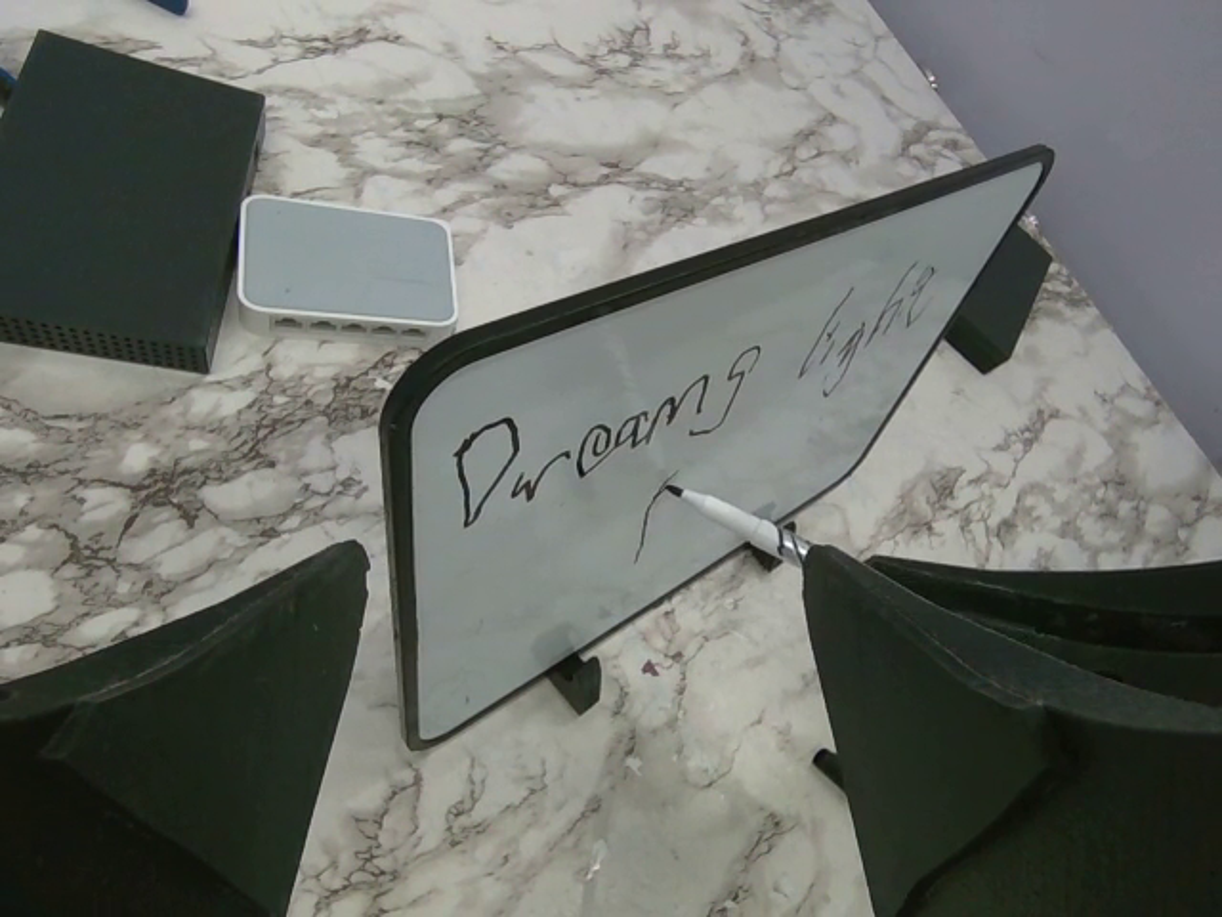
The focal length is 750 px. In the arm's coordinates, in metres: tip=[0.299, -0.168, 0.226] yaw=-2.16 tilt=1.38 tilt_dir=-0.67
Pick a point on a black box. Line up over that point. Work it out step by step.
Black box: at (128, 153)
Spot straight below the gripper: (444, 698)
Gap right in the picture ~ -0.169 m
Gap up in the picture ~ 0.238 m
Picture right, in the arm's axes = (cos(yaw), sin(yaw)) = (cos(-2.16), sin(-2.16)) = (-0.556, -0.831)
Picture up, in the arm's axes = (-sin(yaw), cos(yaw)) = (0.831, -0.556)
Move = gap right * picture right + gap up * picture up = -0.169 * (-0.556, -0.831) + 0.238 * (0.831, -0.556) = (0.292, 0.008) m
Target = tip + move = (0.299, -0.168) + (0.292, 0.008) = (0.591, -0.160) m
Distance to move = sqrt(0.292**2 + 0.008**2) = 0.292 m
Lined up already (within 0.02 m)? 0.292 >= 0.02, so no
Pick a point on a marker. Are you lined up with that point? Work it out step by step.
Marker: at (774, 539)
Spot straight below the gripper: (444, 698)
Gap right in the picture ~ 0.094 m
Gap up in the picture ~ 0.046 m
Picture right, in the arm's axes = (cos(yaw), sin(yaw)) = (cos(-2.16), sin(-2.16)) = (-0.556, -0.831)
Picture up, in the arm's axes = (-sin(yaw), cos(yaw)) = (0.831, -0.556)
Move = gap right * picture right + gap up * picture up = 0.094 * (-0.556, -0.831) + 0.046 * (0.831, -0.556) = (-0.014, -0.104) m
Target = tip + move = (0.299, -0.168) + (-0.014, -0.104) = (0.285, -0.272) m
Distance to move = sqrt((-0.014)**2 + (-0.104)**2) = 0.105 m
Lined up (within 0.02 m)? 0.105 >= 0.02, so no
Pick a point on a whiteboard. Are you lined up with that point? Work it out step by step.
Whiteboard: at (736, 373)
Spot straight below the gripper: (444, 698)
Gap right in the picture ~ 0.065 m
Gap up in the picture ~ 0.088 m
Picture right, in the arm's axes = (cos(yaw), sin(yaw)) = (cos(-2.16), sin(-2.16)) = (-0.556, -0.831)
Picture up, in the arm's axes = (-sin(yaw), cos(yaw)) = (0.831, -0.556)
Move = gap right * picture right + gap up * picture up = 0.065 * (-0.556, -0.831) + 0.088 * (0.831, -0.556) = (0.037, -0.103) m
Target = tip + move = (0.299, -0.168) + (0.037, -0.103) = (0.336, -0.271) m
Distance to move = sqrt(0.037**2 + (-0.103)**2) = 0.109 m
Lined up (within 0.02 m)? 0.109 >= 0.02, so no
